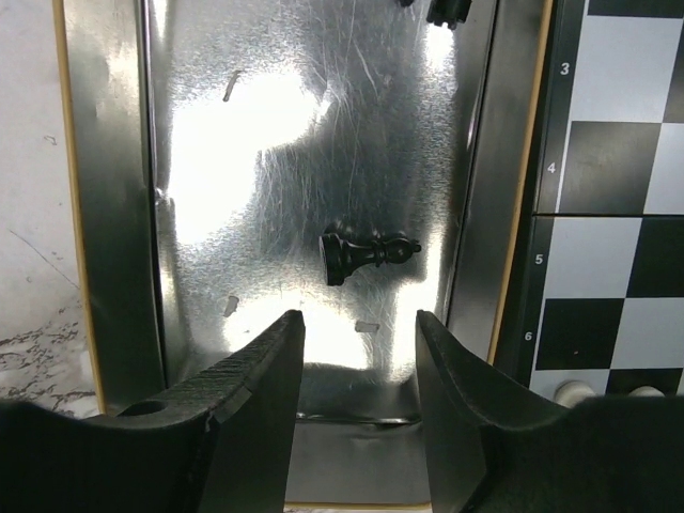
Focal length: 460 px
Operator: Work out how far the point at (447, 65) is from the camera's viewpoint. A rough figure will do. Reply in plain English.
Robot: From the viewpoint of this photo, the point at (447, 65) is 16 cm away.
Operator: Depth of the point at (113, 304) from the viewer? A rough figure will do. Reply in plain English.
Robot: The point at (113, 304) has a depth from the camera of 17 cm.
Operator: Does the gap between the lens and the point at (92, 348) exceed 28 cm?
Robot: No.
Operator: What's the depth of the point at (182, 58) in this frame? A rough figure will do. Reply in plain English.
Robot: Looking through the camera, the point at (182, 58) is about 16 cm away.
